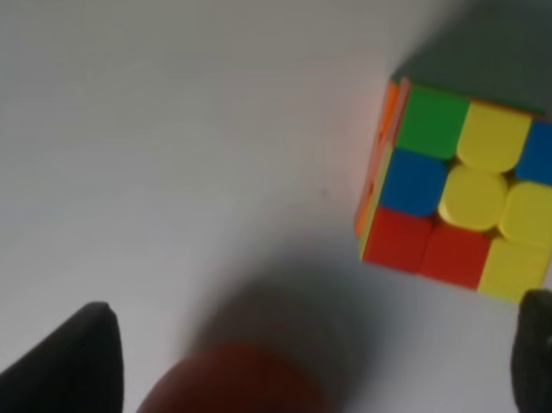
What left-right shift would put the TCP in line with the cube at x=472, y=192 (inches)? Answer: right: 2.1in
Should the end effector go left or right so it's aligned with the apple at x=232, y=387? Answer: left
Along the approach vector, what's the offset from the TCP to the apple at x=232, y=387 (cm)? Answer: 6.0cm
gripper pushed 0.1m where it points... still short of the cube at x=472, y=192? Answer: no
